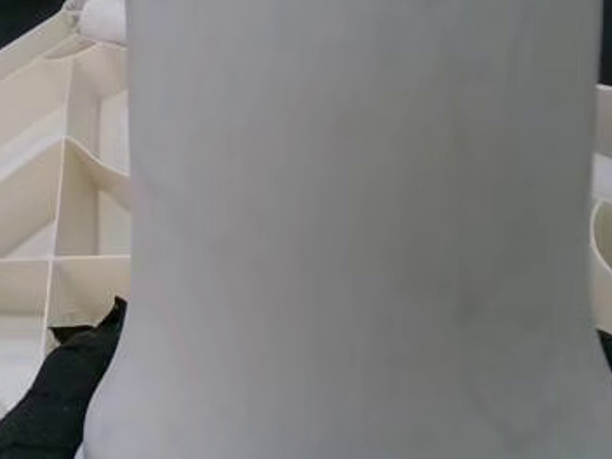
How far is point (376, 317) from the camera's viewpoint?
0.178 feet

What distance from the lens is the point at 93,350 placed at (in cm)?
7.9

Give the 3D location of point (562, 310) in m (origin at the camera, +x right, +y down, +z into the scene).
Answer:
(0.021, 0.007, 0.060)

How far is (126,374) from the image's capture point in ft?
0.203

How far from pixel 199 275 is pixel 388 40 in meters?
0.024

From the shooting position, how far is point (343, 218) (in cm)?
5.4

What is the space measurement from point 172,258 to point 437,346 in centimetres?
2.2

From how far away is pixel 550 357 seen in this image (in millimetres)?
59

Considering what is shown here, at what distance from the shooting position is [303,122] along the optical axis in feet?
0.181

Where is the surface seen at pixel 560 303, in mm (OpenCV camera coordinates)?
(21, 6, 60)

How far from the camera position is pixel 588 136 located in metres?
0.063

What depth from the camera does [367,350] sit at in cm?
5.4

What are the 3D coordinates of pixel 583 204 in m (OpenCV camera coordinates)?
(0.024, -0.002, 0.063)

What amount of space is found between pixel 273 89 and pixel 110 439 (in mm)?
33

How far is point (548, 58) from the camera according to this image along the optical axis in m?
0.059

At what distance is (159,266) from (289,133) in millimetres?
16

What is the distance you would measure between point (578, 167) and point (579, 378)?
0.018 meters
